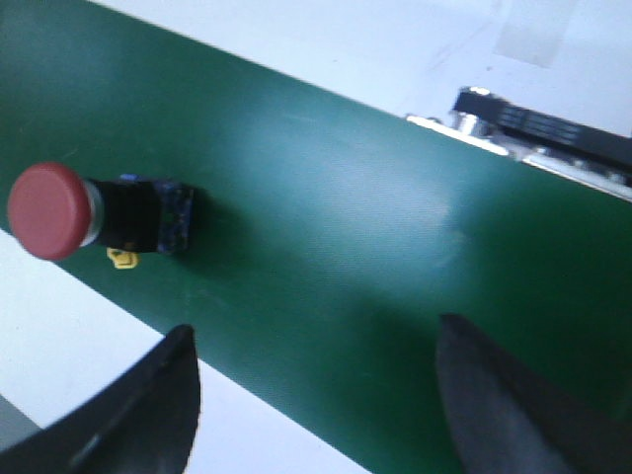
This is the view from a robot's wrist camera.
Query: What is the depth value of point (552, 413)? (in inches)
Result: 2.9 inches
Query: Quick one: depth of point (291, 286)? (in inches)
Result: 9.0 inches
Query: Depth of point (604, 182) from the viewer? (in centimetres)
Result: 18.5 centimetres
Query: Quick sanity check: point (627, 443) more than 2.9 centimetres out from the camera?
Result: Yes
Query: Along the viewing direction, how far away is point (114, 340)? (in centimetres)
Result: 35.3 centimetres
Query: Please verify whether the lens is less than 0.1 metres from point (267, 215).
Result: No
